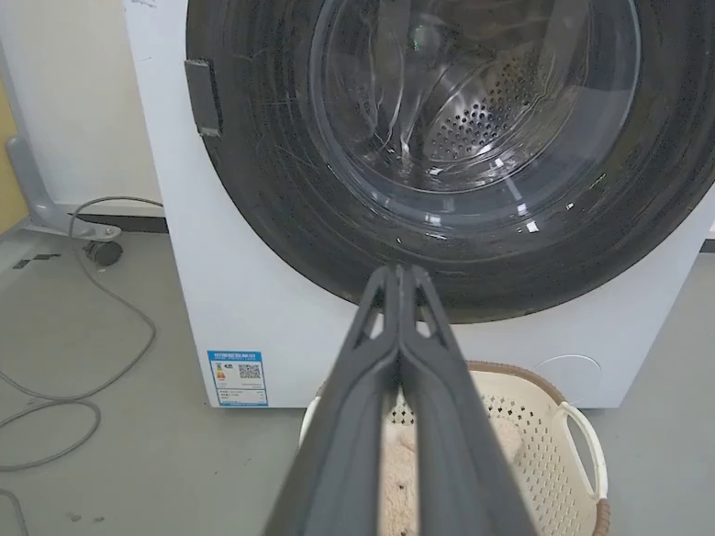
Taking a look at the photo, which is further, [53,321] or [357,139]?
[53,321]

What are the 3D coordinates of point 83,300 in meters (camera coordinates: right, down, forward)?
(-0.528, 0.063, 0.935)

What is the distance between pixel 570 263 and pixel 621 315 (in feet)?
0.522

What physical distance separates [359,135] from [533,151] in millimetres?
190

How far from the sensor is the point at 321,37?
0.403 metres

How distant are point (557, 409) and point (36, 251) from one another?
1125 millimetres

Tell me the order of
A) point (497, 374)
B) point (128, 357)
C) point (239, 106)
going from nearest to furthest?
1. point (239, 106)
2. point (497, 374)
3. point (128, 357)

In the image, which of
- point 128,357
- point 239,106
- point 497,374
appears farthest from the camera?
point 128,357

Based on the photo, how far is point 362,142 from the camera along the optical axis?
47.6cm

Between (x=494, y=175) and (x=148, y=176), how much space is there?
0.847 metres

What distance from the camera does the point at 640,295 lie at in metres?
0.527

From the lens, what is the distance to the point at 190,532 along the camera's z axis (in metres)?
0.561

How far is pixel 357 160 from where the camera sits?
0.481m

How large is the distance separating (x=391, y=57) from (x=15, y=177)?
91.9 cm

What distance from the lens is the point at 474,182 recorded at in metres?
0.497

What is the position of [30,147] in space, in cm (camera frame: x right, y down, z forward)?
(-68.2, -25.4, 99.7)

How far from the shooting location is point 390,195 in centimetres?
50.0

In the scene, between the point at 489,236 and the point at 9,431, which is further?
the point at 9,431

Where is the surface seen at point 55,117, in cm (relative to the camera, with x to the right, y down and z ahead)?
(-63.3, -31.7, 99.6)

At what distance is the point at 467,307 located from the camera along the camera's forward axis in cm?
49.3

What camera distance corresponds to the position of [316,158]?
0.452m

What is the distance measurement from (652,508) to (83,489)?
2.430 feet
